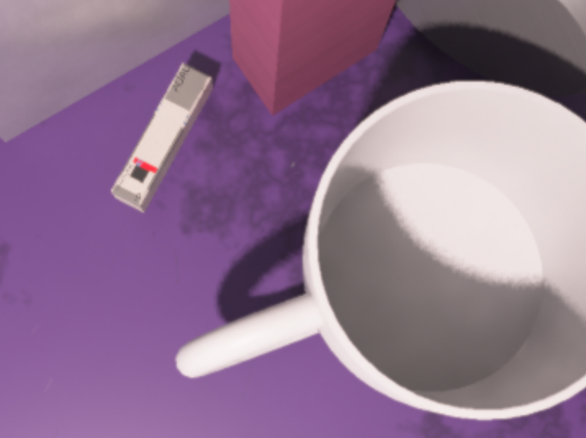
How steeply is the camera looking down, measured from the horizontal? 80°
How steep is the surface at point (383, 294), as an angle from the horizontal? 0°
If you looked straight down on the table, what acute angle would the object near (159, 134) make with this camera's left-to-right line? 63°
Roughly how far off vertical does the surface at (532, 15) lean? 0°
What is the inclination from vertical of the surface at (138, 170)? 90°
